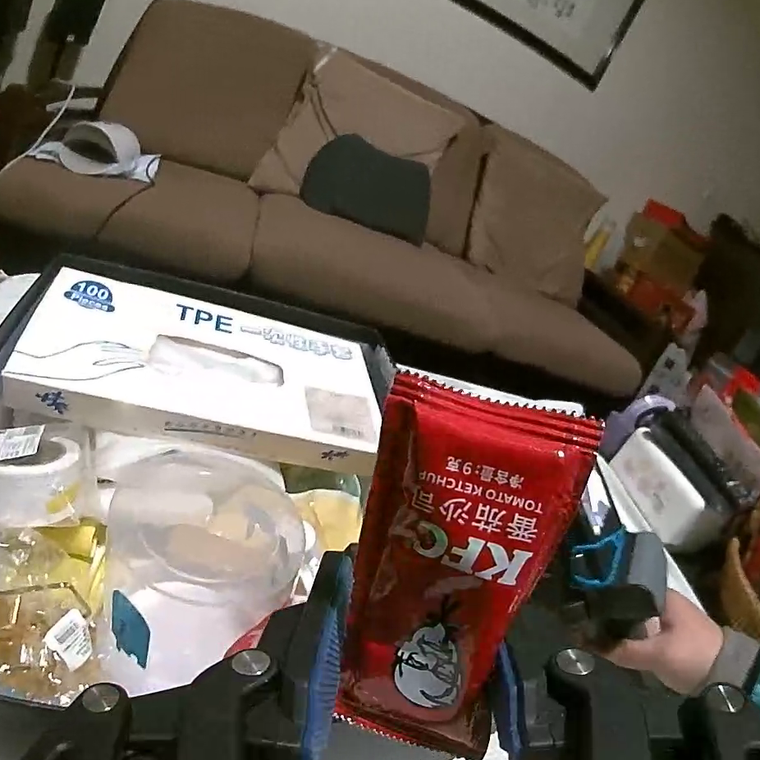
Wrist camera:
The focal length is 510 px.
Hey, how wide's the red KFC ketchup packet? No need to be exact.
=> The width across the red KFC ketchup packet works out to 0.03 metres.
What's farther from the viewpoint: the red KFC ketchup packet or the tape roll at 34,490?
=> For the red KFC ketchup packet versus the tape roll at 34,490, the deeper object is the tape roll.
